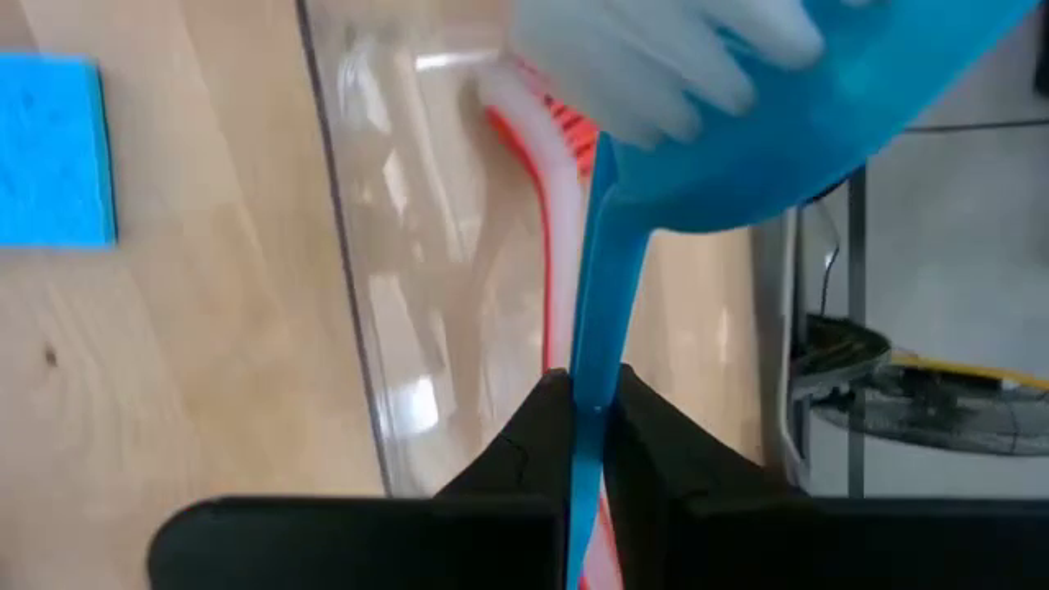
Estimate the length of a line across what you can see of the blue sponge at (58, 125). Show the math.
True span ≈ 6.1 cm
Opposite edges: (58, 58), (58, 246)
Span in the image = 246 − 58 = 188 px
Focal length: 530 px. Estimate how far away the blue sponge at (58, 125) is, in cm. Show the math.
Depth = focal length × true span / span in the image = 530 × 6.1 / 188 = 17.2 cm
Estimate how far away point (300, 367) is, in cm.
22.8
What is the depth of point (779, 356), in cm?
30.6
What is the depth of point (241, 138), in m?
0.205
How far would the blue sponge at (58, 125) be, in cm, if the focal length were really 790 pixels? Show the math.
Depth = focal length × true span / span in the image = 790 × 6.1 / 188 = 25.6 cm
